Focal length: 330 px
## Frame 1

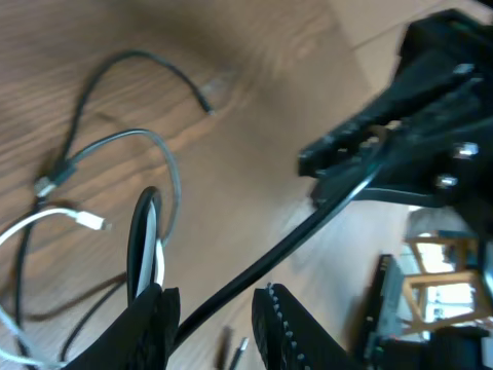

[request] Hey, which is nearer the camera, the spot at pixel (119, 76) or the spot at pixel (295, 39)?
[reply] spot at pixel (119, 76)
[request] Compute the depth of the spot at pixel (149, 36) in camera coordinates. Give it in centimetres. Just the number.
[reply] 36.1
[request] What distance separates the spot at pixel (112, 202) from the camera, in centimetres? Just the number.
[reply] 28.5
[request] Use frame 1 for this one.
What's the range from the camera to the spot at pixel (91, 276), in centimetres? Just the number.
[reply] 25.7
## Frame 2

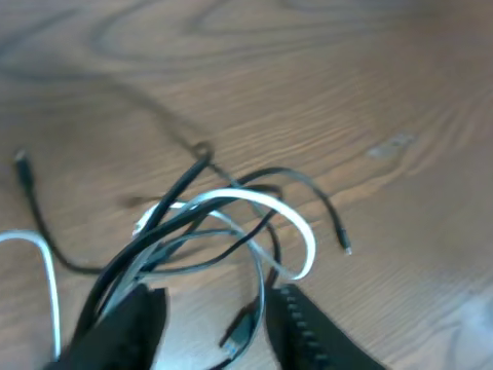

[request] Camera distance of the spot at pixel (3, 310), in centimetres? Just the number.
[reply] 23.0
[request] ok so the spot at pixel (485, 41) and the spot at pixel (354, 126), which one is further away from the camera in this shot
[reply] spot at pixel (485, 41)
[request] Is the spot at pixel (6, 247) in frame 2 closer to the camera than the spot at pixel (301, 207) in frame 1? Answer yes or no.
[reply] yes
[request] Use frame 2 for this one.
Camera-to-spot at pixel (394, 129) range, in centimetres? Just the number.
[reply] 44.3
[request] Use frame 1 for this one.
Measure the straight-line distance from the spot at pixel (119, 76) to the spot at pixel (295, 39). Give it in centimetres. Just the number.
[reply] 39.6
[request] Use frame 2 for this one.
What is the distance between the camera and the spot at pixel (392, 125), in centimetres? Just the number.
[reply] 44.2
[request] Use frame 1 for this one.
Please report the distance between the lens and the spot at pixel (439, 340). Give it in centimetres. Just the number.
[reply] 44.3
